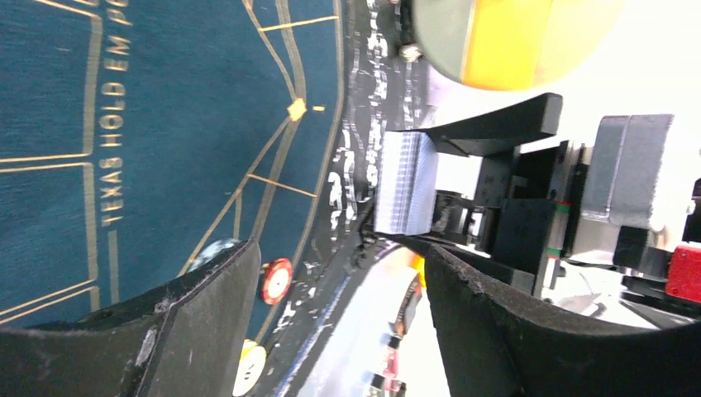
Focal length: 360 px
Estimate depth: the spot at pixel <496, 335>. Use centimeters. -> around 7.6cm
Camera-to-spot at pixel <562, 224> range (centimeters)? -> around 18.3cm
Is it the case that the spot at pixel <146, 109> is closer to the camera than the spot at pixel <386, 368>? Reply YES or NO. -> YES
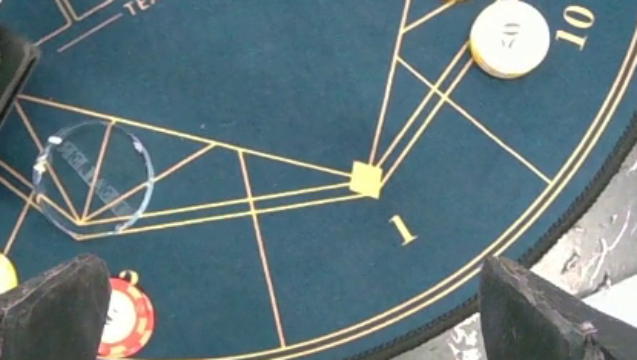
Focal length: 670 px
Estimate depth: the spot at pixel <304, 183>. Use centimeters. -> around 36.0cm
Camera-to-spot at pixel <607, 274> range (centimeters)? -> around 35.6cm
